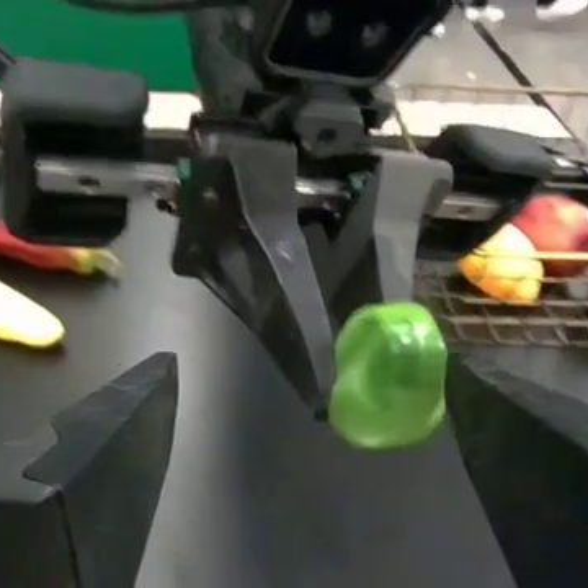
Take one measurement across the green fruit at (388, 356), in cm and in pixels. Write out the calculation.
True span ≈ 3.4 cm
Edges: (385, 449), (390, 305)
Apparent span = √((390 - 385)² + (449 - 305)²) = 144 px
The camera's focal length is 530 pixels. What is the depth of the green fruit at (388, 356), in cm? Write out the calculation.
Depth = focal length · true span / apparent span = 530 · 3.4 / 144 = 12.5 cm
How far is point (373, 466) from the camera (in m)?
0.34
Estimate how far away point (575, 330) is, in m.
0.43
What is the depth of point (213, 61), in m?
0.20
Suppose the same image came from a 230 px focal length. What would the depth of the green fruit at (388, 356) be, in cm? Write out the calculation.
Depth = focal length · true span / apparent span = 230 · 3.4 / 144 = 5.4 cm
